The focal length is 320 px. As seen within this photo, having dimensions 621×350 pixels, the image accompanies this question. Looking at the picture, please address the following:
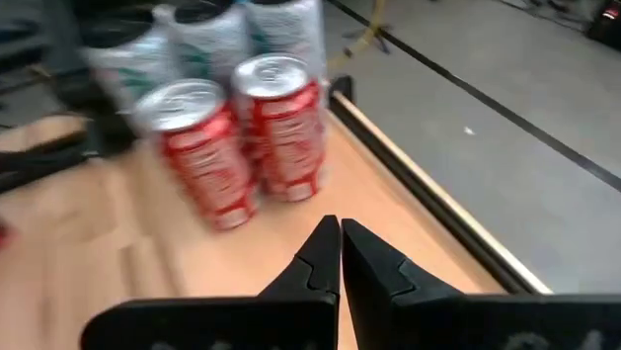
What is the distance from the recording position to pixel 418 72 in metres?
1.998

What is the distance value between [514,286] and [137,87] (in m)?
0.422

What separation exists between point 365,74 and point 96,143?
1.741 metres

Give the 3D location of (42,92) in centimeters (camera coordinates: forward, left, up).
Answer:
(223.0, 185.9, 57.3)

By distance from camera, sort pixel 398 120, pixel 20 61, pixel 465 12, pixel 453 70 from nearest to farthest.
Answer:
1. pixel 20 61
2. pixel 398 120
3. pixel 453 70
4. pixel 465 12

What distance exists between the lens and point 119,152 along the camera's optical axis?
586mm

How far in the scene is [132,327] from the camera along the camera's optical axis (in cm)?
3.5

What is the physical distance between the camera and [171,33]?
221 mm

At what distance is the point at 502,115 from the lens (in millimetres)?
1696

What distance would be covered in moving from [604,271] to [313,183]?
1.417 m

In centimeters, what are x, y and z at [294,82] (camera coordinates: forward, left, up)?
(21.7, 1.1, 6.3)

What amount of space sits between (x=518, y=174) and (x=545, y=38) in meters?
1.302

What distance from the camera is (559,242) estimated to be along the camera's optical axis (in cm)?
122.7

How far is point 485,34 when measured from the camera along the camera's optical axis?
2203 millimetres

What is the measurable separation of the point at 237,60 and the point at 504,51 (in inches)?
92.89

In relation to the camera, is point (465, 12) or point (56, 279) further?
point (465, 12)

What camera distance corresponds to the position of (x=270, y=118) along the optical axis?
215mm

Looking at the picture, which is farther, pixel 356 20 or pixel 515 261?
pixel 356 20

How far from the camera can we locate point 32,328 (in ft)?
1.297

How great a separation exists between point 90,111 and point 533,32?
2.665 metres

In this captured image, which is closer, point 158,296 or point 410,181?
point 158,296

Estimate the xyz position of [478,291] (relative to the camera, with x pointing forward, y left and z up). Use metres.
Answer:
(0.241, -0.128, -0.089)

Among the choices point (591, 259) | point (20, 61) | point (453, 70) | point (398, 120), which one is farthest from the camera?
point (453, 70)
